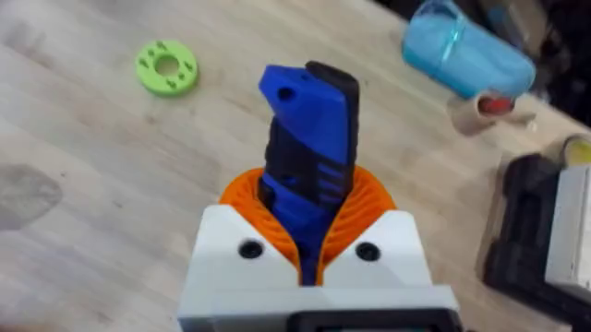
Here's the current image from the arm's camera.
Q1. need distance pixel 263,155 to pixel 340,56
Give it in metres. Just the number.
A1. 0.229

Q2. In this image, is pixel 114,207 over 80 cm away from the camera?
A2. Nope

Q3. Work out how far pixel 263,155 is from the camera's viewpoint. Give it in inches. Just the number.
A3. 20.8

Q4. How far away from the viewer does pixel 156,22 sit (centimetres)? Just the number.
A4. 54.7

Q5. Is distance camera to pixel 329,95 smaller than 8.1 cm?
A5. Nope

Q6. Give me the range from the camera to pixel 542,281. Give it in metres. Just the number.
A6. 0.505

